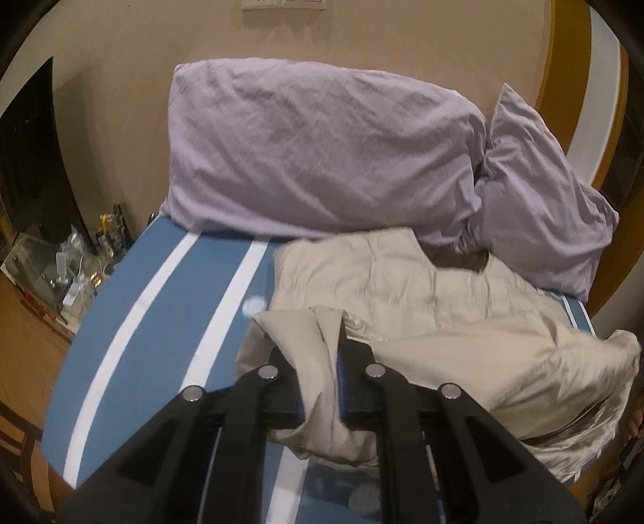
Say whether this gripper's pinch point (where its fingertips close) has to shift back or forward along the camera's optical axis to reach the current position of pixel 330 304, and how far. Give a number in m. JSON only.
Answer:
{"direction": "forward", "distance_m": 0.138}

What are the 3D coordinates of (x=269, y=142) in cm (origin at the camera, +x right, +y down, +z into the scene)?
(-8.0, -18.8, 34.5)

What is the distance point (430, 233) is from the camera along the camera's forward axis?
0.452m

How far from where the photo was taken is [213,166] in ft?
1.199

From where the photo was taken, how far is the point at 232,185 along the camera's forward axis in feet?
1.239

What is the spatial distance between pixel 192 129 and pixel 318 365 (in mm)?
454

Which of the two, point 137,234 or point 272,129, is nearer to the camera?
point 272,129

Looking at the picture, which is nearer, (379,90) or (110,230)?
(379,90)

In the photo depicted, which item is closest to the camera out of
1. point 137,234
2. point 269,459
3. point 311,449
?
point 311,449

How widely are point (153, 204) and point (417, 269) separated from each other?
76.9cm

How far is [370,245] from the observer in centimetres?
40.2

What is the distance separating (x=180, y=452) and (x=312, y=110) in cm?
39.7

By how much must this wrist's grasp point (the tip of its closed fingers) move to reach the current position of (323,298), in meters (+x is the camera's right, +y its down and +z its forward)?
(0.003, 0.005, 0.143)

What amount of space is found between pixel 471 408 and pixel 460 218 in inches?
17.61

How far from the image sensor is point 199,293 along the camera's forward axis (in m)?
0.323

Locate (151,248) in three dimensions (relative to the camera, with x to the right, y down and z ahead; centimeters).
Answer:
(-30.5, -2.6, 37.0)

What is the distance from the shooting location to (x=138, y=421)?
0.177m

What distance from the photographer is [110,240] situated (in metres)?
0.628

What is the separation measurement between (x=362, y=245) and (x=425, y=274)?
11.3 cm

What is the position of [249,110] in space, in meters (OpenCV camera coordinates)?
(-0.113, -0.244, 0.329)

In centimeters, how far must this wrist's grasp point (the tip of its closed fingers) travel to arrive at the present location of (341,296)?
15.2

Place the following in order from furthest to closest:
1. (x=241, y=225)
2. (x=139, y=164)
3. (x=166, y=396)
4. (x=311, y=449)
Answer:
1. (x=139, y=164)
2. (x=241, y=225)
3. (x=166, y=396)
4. (x=311, y=449)

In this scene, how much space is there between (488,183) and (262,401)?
52.6 cm

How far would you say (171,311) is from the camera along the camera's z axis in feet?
0.960

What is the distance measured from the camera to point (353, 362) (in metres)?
0.080

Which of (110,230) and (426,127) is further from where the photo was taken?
(110,230)

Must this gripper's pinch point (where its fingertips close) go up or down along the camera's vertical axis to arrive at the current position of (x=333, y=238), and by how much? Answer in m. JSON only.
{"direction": "up", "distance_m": 0.075}
